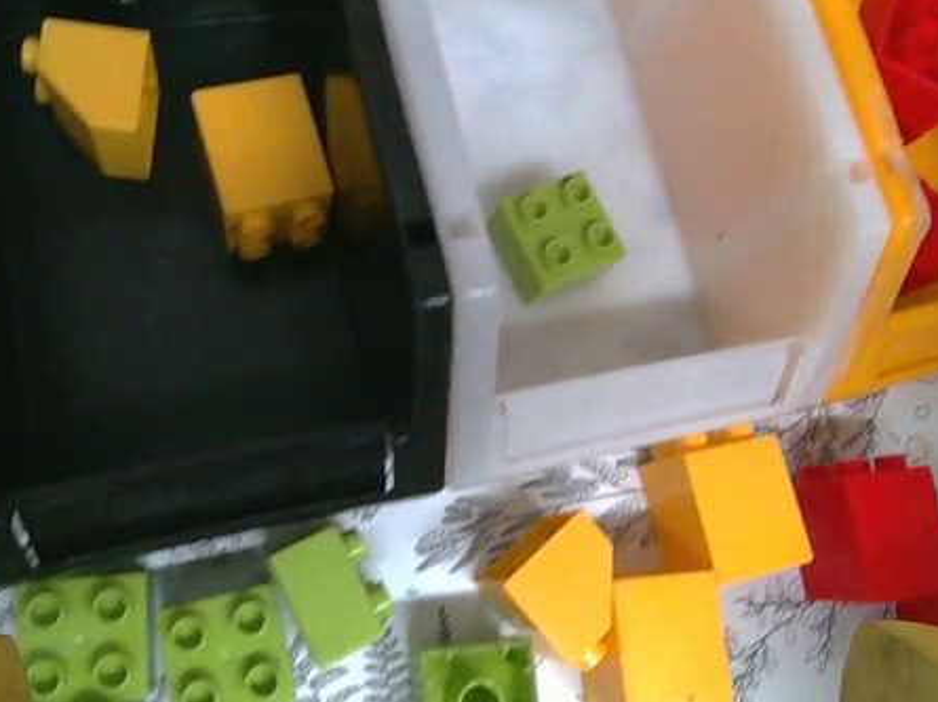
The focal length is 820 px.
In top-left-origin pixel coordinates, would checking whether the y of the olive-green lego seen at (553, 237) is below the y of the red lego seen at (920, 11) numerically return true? No
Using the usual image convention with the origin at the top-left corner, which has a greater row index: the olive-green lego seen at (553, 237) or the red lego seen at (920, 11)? The olive-green lego
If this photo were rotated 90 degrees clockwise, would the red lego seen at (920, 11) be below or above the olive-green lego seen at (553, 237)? Below
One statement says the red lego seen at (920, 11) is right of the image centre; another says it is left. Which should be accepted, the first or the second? The first
